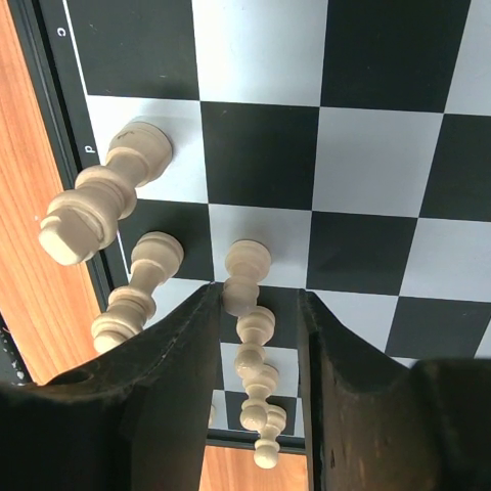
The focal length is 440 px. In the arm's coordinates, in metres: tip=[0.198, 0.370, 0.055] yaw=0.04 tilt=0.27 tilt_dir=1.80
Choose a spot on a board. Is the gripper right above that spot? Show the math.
Board: at (451, 148)
Spot straight below the gripper: (256, 296)
Error right in the image ≈ 0.059 m
Error up in the image ≈ 0.048 m
Image right, in the arm's axes = (cos(yaw), sin(yaw)) = (cos(0.04), sin(0.04)) = (0.999, 0.040)
Image up, in the arm's axes = (-sin(yaw), cos(yaw)) = (-0.040, 0.999)
Move = error right · image right + error up · image up = 0.059 · (0.999, 0.040) + 0.048 · (-0.040, 0.999) = (0.057, 0.050) m
Target = tip + move = (0.198, 0.370) + (0.057, 0.050) = (0.255, 0.420) m
Distance to move = √(0.057² + 0.050²) = 0.076 m
Lined up (within 0.02 m)? 0.076 ≥ 0.02, so no
